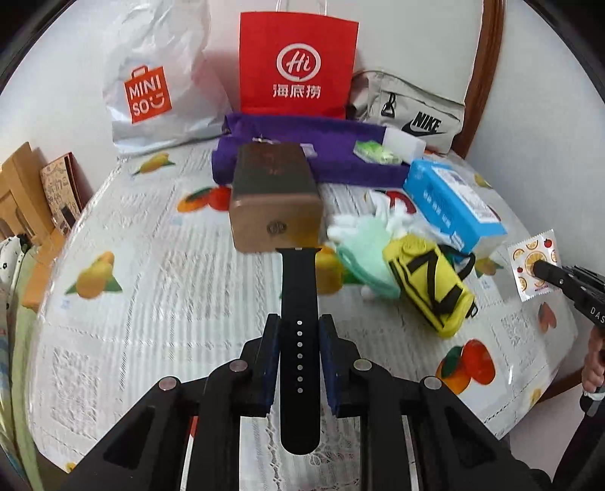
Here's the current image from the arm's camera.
(1) How far does the camera sit from the surface at x=137, y=215 (inches)? Number only.
Solution: 9.6
(2) How far does the camera sit from the surface at x=293, y=153 (inches)? Number only.
Solution: 9.2
(3) How far does the camera sit from the surface at x=184, y=295 (inches)? Number only.
Solution: 7.3
(4) How far does the camera sit from the surface at x=312, y=426 (inches)? Number only.
Solution: 3.6
(5) How far does the camera sit from the surface at x=144, y=96 (inches)? Number only.
Solution: 9.7
